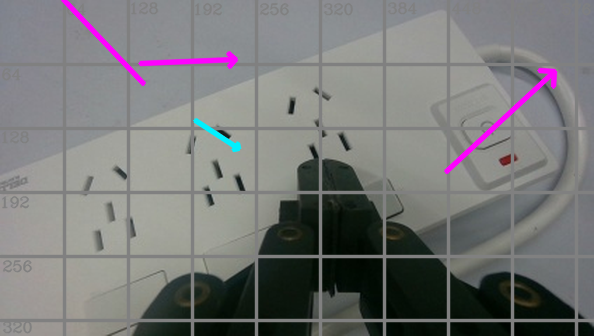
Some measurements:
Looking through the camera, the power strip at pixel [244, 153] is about 121 millimetres away.
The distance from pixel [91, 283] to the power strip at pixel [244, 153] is 72 millimetres.
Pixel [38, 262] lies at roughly 112 millimetres from the camera.
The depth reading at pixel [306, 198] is 79 millimetres.
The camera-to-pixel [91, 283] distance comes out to 109 millimetres.
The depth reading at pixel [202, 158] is 122 millimetres.
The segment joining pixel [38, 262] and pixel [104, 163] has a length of 43 millimetres.
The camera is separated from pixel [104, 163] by 124 millimetres.
